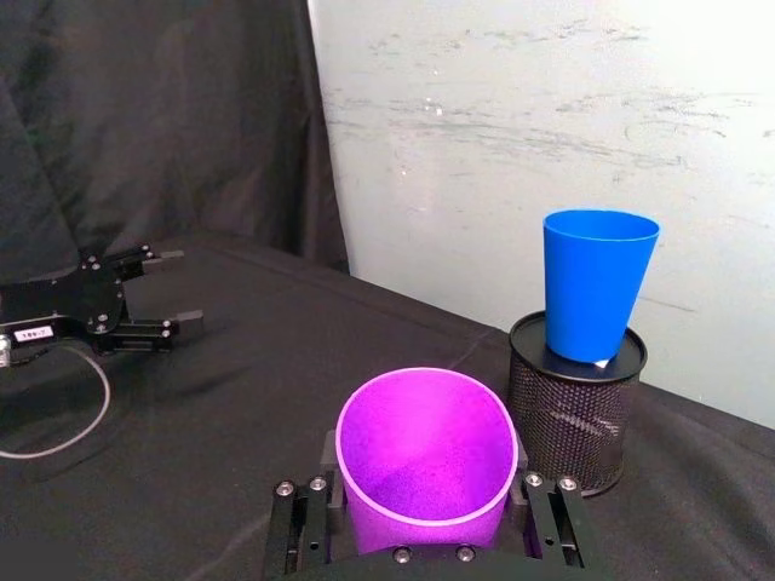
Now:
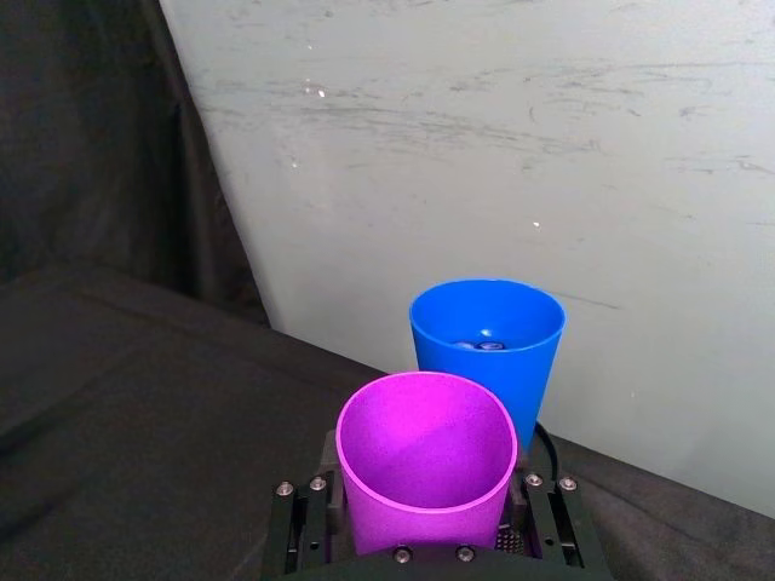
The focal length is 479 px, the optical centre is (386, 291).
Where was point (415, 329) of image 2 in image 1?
[548, 229]
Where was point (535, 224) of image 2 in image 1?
hidden
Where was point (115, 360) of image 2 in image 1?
[259, 296]
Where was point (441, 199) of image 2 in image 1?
[535, 205]
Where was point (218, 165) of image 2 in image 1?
[333, 170]
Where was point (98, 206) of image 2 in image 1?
[238, 190]
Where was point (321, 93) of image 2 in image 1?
[439, 111]
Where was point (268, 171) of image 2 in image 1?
[378, 177]
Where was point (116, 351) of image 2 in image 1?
[260, 291]
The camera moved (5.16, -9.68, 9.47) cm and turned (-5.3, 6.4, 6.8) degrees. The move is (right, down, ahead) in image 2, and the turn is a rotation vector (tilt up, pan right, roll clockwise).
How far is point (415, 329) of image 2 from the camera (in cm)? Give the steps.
Match in image 1: (548, 229)
Lens distortion: small
With the camera's turn undone = (548, 229) rotated by (5.3, -6.4, -6.8) degrees = (482, 170)
Parallax in y = 170 - 329 = -159 px
Pixels from centre = 170 - 291 = -121 px
Depth = (focal length * move down - pixels from centre * move ahead) / parallax = (479 * (-9.68) - (-121) * 9.47) / (-159) = (-4636.72 - (-1145.87)) / (-159) = -3490.85 / (-159) = 22.0 cm
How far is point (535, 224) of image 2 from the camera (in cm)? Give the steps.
Match in image 1: hidden, so can't triangulate
Estimated depth ≈ 57.7 cm
